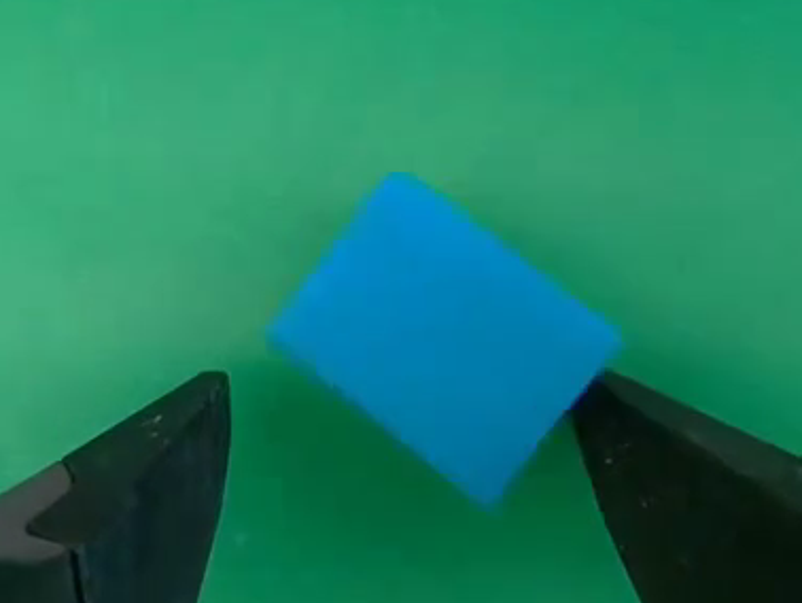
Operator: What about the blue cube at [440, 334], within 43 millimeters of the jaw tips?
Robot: Yes
